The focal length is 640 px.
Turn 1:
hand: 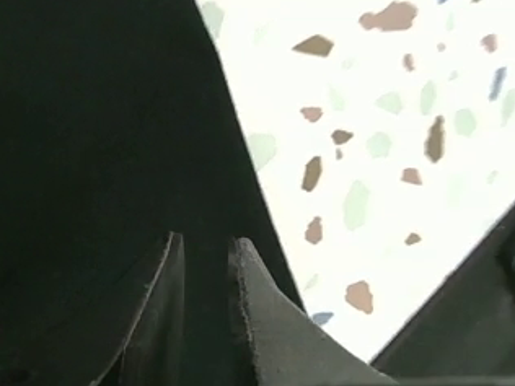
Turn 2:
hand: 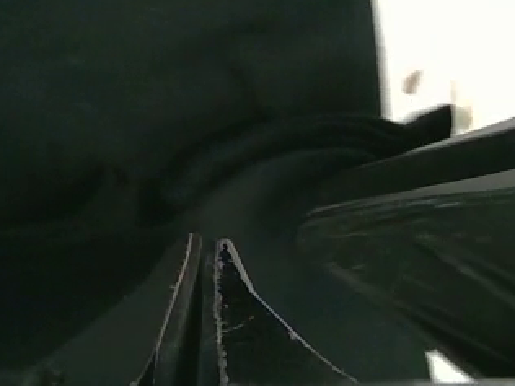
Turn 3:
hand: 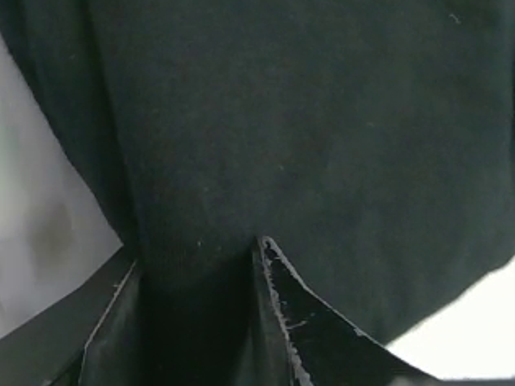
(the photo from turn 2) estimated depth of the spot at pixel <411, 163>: 19.9 cm
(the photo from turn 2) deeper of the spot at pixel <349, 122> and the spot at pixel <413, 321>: The spot at pixel <349, 122>
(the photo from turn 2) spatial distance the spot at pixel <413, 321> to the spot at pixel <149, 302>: 9.5 cm
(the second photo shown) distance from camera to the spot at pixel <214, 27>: 18.5 cm
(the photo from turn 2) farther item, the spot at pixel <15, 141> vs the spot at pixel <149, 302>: The spot at pixel <15, 141>
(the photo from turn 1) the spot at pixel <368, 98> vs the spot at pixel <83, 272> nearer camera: The spot at pixel <83, 272>
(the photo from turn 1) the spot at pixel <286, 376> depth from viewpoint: 7.3 cm
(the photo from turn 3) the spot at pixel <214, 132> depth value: 13.9 cm
